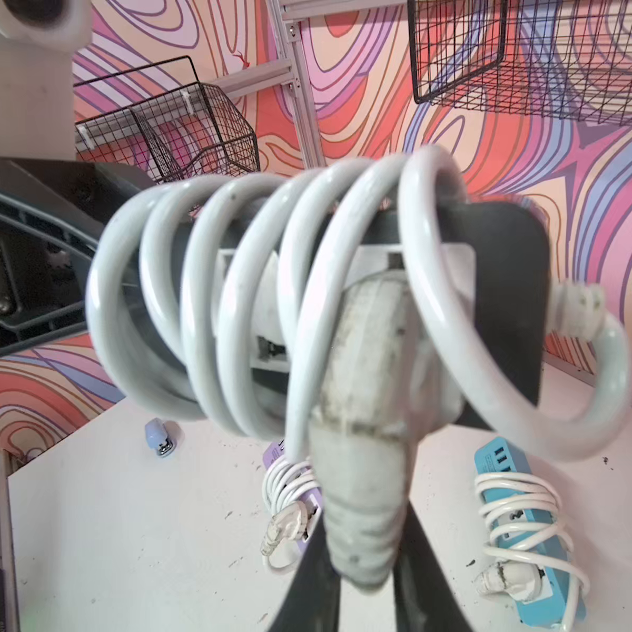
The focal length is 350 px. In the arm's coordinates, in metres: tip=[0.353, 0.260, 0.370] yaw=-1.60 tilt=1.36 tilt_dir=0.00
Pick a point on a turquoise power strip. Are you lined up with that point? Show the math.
Turquoise power strip: pixel (499, 457)
Spot straight below the gripper: (366, 517)
Offset right in the image ≈ 0.123 m
Offset up in the image ≈ 0.183 m
Image right, in the arm's axes = (cos(yaw), sin(yaw)) = (cos(-1.60), sin(-1.60)) = (-0.029, -1.000)
Image up, in the arm's axes = (-sin(yaw), cos(yaw)) = (1.000, -0.029)
Move = offset right × image right + offset up × image up = 0.123 × (-0.029, -1.000) + 0.183 × (1.000, -0.029) = (0.179, -0.128) m
Goal = tip + move = (0.353, 0.260) + (0.179, -0.128) = (0.532, 0.132) m
Length of the move = √(0.179² + (-0.128)²) = 0.220 m
Lined up (within 0.02 m)? 0.220 ≥ 0.02, so no
